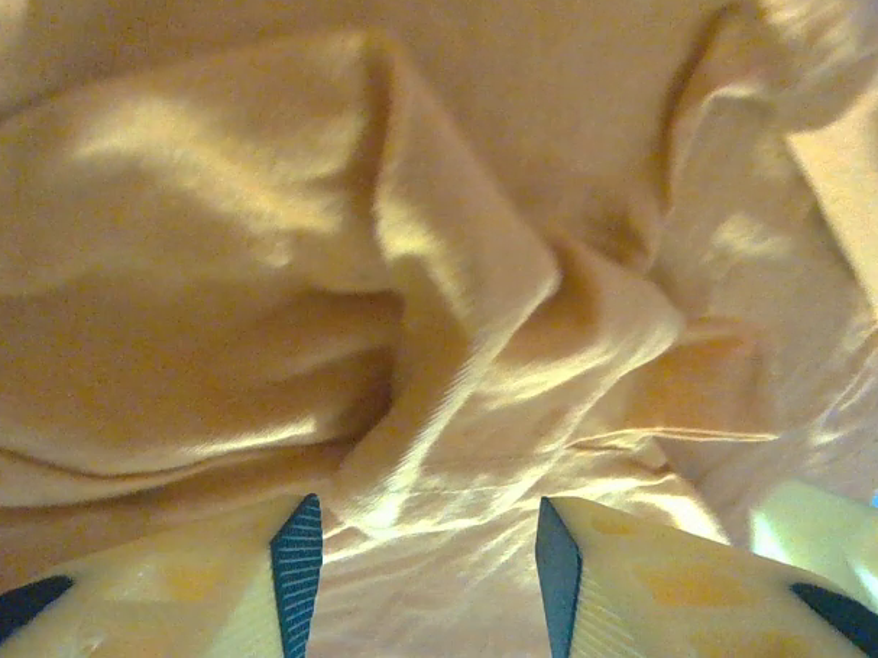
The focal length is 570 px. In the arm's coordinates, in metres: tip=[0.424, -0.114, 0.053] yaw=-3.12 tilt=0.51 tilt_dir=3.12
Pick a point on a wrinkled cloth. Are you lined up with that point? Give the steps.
Wrinkled cloth: at (434, 327)
Spot straight below the gripper: (393, 441)
Offset right in the picture ≈ 0.007 m
Offset up in the picture ≈ 0.023 m
Picture right, in the arm's axes = (cos(yaw), sin(yaw)) = (cos(-3.12), sin(-3.12)) = (-1.000, -0.022)
Picture up, in the arm's axes = (-sin(yaw), cos(yaw)) = (0.022, -1.000)
Move = offset right × picture right + offset up × picture up = 0.007 × (-1.000, -0.022) + 0.023 × (0.022, -1.000) = (-0.006, -0.023) m
Target = tip + move = (0.424, -0.114) + (-0.006, -0.023) = (0.418, -0.137) m
Distance to move = √((-0.006)² + (-0.023)²) = 0.024 m
Lined up (within 0.02 m)? 0.024 ≥ 0.02, so no
